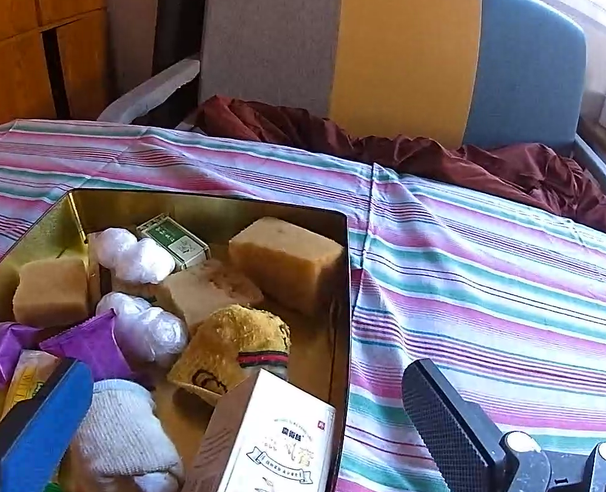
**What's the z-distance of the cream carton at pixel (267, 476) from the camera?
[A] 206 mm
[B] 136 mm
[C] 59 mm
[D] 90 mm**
[B] 136 mm

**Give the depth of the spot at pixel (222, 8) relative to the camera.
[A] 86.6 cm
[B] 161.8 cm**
[A] 86.6 cm

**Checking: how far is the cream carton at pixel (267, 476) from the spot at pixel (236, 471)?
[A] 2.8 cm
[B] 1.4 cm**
[B] 1.4 cm

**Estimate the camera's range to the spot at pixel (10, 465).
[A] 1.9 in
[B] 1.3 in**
[A] 1.9 in

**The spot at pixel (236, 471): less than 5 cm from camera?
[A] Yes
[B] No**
[B] No

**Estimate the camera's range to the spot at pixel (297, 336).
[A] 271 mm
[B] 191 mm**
[A] 271 mm

